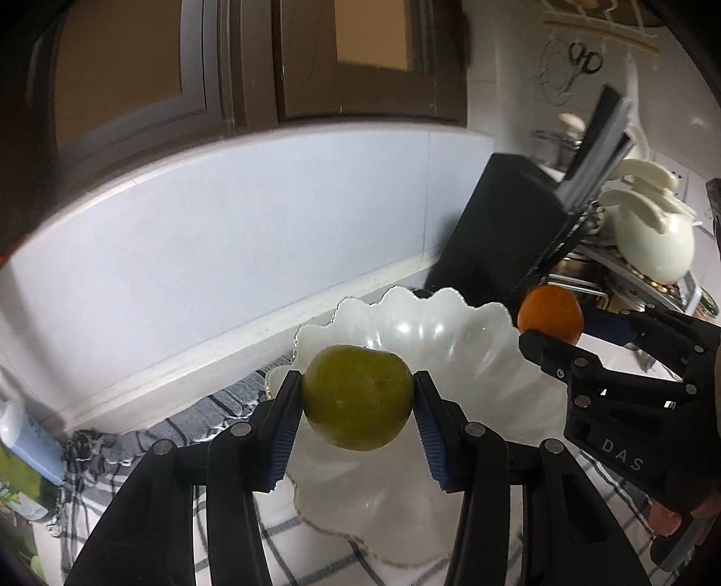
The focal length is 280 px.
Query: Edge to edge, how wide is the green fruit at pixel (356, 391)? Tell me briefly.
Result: roughly 4.2 cm
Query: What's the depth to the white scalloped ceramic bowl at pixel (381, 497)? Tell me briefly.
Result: That's 19.0 cm.
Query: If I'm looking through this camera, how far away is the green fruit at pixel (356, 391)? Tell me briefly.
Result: About 9.2 cm.
